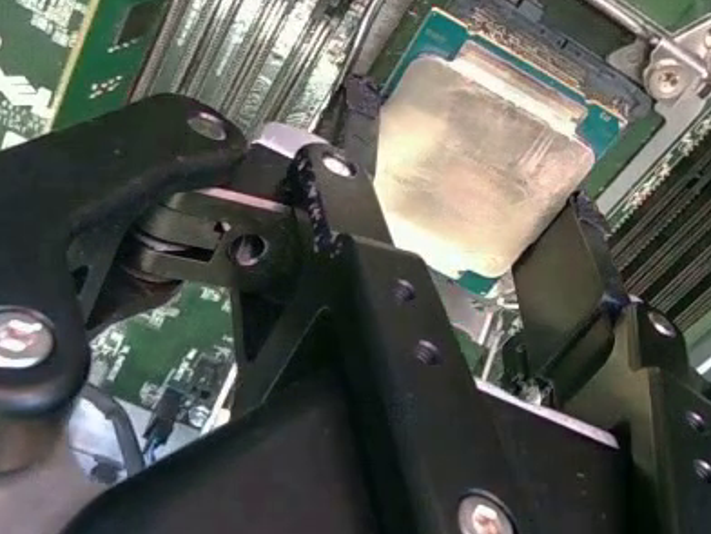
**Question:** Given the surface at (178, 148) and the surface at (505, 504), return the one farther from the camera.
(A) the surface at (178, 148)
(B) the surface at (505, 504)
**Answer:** A

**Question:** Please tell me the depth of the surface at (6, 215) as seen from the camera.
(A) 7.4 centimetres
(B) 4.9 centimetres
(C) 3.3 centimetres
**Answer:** A

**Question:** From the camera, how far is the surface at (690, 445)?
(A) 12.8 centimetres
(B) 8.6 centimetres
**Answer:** B

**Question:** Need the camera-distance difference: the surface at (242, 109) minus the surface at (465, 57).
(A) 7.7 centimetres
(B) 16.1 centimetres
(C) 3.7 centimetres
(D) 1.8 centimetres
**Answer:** C

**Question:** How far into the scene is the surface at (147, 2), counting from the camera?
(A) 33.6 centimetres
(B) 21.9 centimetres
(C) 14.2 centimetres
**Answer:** C

